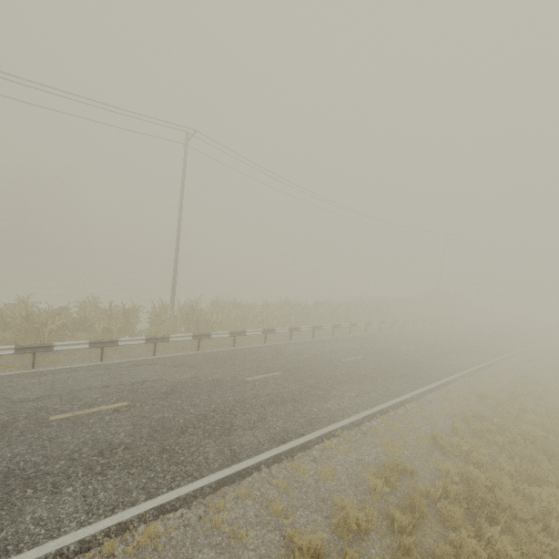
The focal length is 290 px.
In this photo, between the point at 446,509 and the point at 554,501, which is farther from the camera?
the point at 554,501

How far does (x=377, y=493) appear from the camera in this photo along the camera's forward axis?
6275 millimetres

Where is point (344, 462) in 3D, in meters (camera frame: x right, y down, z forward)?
(1.70, 4.81, 7.49)

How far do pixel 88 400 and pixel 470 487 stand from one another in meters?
10.1

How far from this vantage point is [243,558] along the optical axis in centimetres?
479

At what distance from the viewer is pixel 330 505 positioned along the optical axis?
6092mm

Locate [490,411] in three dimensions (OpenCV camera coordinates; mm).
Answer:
(8632, 5455, 11736)

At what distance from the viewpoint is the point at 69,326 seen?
14030 mm

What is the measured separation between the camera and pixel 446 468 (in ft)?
23.5

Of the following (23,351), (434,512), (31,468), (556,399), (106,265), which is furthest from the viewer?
(106,265)

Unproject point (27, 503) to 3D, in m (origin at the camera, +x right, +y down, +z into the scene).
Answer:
(-4.39, 3.92, 5.06)

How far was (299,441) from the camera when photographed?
7909 mm

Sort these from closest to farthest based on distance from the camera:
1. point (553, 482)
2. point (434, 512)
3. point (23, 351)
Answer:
point (434, 512) < point (553, 482) < point (23, 351)

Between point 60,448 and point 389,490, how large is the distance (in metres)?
7.50

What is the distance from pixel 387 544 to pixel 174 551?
3855mm

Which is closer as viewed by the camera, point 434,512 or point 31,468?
point 31,468

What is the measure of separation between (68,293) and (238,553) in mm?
27910

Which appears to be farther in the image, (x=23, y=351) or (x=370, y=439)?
(x=23, y=351)

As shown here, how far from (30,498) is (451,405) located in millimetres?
13372

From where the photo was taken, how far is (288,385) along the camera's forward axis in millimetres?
11040
